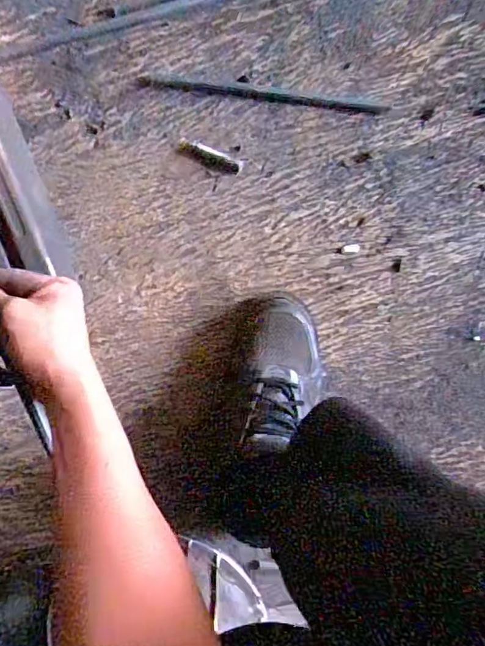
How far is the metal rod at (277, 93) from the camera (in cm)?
55.8
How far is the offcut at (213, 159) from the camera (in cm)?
55.1
